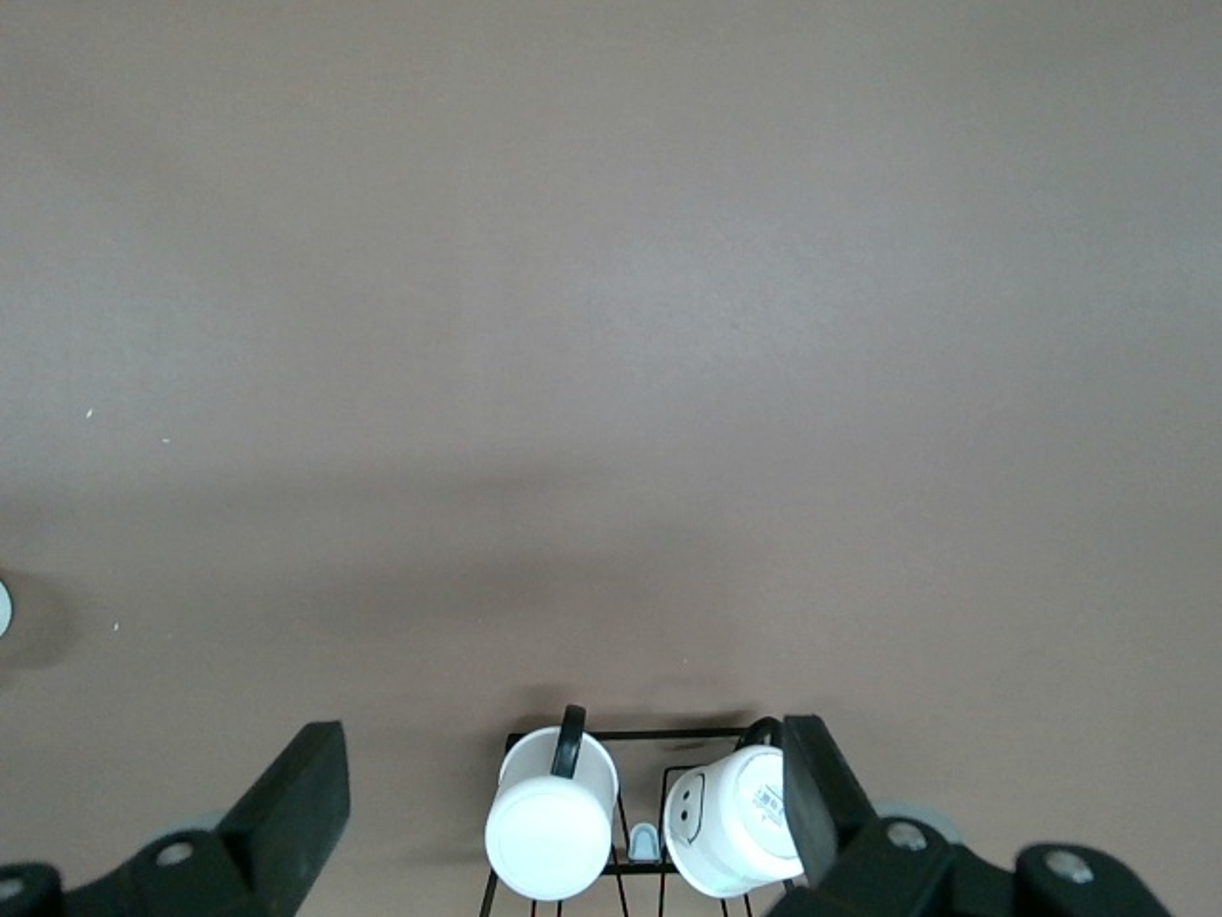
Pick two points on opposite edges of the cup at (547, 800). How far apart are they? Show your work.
True size ≈ 8.2 cm
Endpoints: (499, 788), (612, 817)
Size in pixels = √((612 - 499)² + (817 - 788)²) = 117 px
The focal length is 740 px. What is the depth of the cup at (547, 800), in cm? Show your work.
Distance from the camera = focal length × true size / size in pixels = 740 × 8.2 / 117 = 51.9 cm
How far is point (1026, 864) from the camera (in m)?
0.10
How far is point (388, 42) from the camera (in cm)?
57.1
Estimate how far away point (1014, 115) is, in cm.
57.8
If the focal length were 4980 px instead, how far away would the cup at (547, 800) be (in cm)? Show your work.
Distance from the camera = focal length × true size / size in pixels = 4980 × 8.2 / 117 = 349.0 cm
